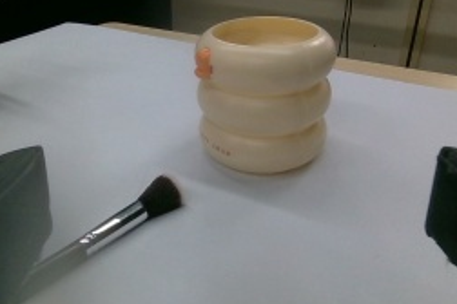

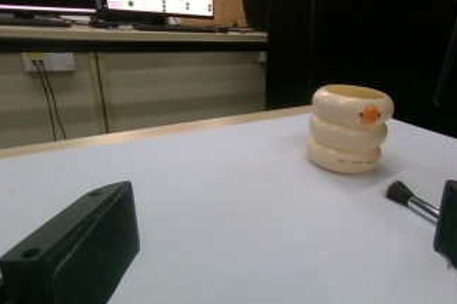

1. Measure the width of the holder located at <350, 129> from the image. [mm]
98
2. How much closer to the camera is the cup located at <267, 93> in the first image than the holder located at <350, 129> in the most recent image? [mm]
115
